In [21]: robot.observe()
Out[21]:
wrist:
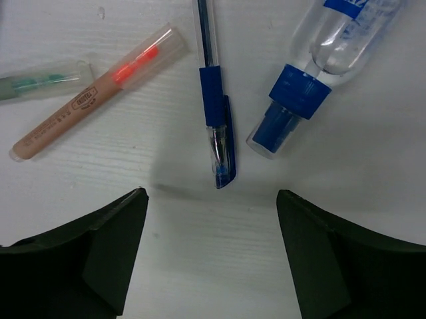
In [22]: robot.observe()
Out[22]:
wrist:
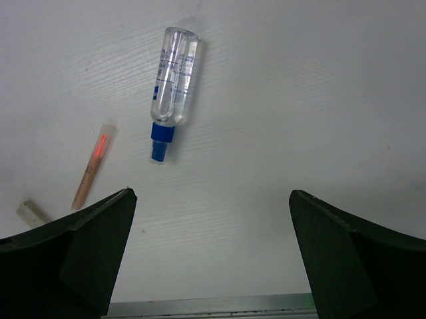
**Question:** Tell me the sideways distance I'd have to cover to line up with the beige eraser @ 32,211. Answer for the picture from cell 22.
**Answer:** Left: 9.0 in.

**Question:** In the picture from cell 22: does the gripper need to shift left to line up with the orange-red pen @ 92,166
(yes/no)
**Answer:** Yes.

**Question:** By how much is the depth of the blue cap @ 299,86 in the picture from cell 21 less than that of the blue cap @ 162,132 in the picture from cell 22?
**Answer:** 5.9 in.

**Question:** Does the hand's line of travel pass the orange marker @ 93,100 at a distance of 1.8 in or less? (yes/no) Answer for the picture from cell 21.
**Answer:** No.

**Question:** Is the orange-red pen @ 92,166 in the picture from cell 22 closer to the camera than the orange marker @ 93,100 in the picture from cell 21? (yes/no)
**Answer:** No.

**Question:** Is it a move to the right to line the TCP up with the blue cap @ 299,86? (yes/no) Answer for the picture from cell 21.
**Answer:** Yes.

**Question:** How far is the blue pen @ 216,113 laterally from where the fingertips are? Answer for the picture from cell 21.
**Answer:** Right: 0.1 in.

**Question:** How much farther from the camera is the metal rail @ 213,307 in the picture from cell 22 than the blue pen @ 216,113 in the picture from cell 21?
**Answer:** 6.9 in.

